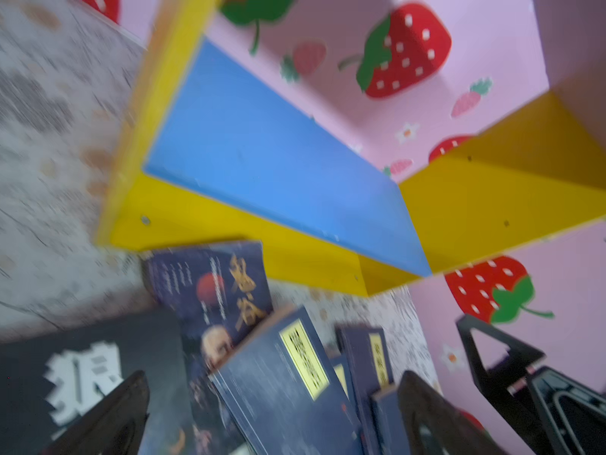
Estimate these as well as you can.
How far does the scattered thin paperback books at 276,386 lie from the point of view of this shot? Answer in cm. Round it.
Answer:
It's about 29 centimeters away.
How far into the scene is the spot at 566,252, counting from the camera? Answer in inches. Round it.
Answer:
Roughly 25 inches from the viewpoint.
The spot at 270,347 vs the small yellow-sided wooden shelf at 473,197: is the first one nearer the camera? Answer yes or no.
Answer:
Yes
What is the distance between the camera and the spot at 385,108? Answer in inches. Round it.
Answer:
Looks like 26 inches.
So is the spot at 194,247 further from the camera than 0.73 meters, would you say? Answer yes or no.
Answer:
No
